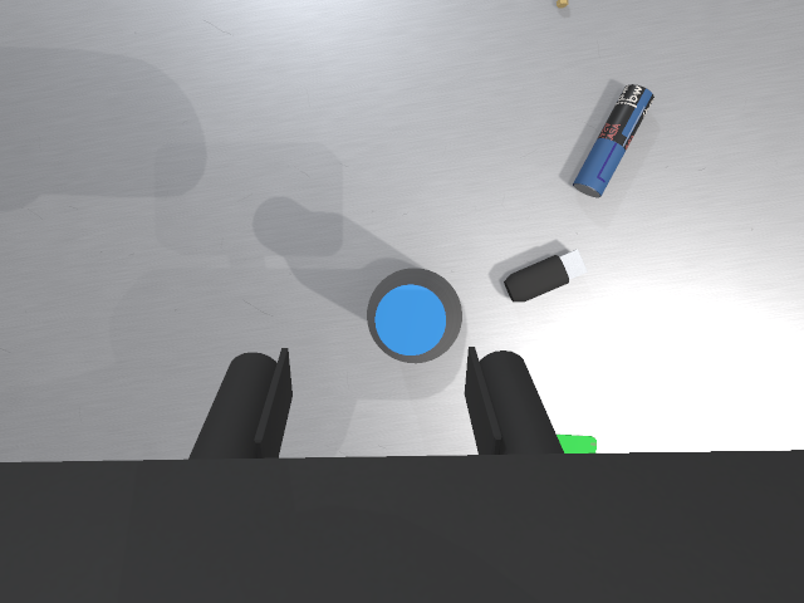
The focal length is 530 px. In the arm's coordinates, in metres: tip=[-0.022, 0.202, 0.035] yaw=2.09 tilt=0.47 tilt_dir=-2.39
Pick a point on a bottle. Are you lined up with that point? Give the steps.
Bottle: pixel (415, 315)
Where the gripper would land: (406, 332)
Gap right in the image ≈ 0.003 m
Gap up in the image ≈ 0.006 m
Image right, in the arm's axes = (cos(yaw), sin(yaw)) = (cos(2.09), sin(2.09)) = (-0.496, 0.868)
Image up, in the arm's axes = (-sin(yaw), cos(yaw)) = (-0.868, -0.496)
Move = gap right × image right + gap up × image up = 0.003 × (-0.496, 0.868) + 0.006 × (-0.868, -0.496) = (-0.007, 0.000) m
Target = tip + move = (-0.022, 0.202) + (-0.007, 0.000) = (-0.029, 0.202) m
Length of the move = √((-0.007)² + 0.000²) = 0.007 m
Lined up (within 0.02 m)? 0.007 < 0.02, so yes
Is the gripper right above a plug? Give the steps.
Plug: pixel (544, 277)
Where the gripper would land: (406, 332)
Gap right in the image ≈ 0.076 m
Gap up in the image ≈ 0.024 m
Image right, in the arm's axes = (cos(yaw), sin(yaw)) = (cos(2.09), sin(2.09)) = (-0.496, 0.868)
Image up, in the arm's axes = (-sin(yaw), cos(yaw)) = (-0.868, -0.496)
Move = gap right × image right + gap up × image up = 0.076 × (-0.496, 0.868) + 0.024 × (-0.868, -0.496) = (-0.059, 0.054) m
Target = tip + move = (-0.022, 0.202) + (-0.059, 0.054) = (-0.081, 0.256) m
Length of the move = √((-0.059)² + 0.054²) = 0.080 m
Lined up (within 0.02 m)? 0.080 ≥ 0.02, so no
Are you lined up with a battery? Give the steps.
Battery: pixel (613, 140)
Where the gripper would land: (406, 332)
Gap right in the image ≈ 0.115 m
Gap up in the image ≈ 0.104 m
Image right, in the arm's axes = (cos(yaw), sin(yaw)) = (cos(2.09), sin(2.09)) = (-0.496, 0.868)
Image up, in the arm's axes = (-sin(yaw), cos(yaw)) = (-0.868, -0.496)
Move = gap right × image right + gap up × image up = 0.115 × (-0.496, 0.868) + 0.104 × (-0.868, -0.496) = (-0.147, 0.048) m
Target = tip + move = (-0.022, 0.202) + (-0.147, 0.048) = (-0.169, 0.250) m
Length of the move = √((-0.147)² + 0.048²) = 0.155 m
Lined up (within 0.02 m)? 0.155 ≥ 0.02, so no
